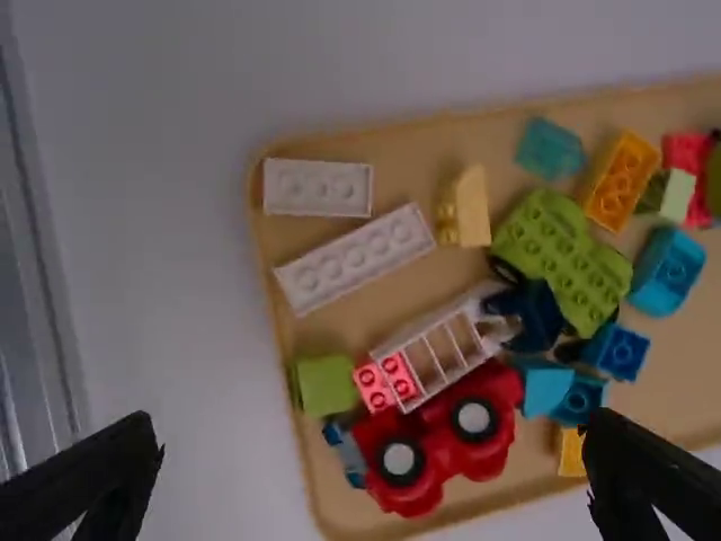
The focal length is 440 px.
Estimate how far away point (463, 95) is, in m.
0.296
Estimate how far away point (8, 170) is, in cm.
22.6
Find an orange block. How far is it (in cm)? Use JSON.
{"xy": [621, 179], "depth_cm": 29.5}
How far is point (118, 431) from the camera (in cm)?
8.1
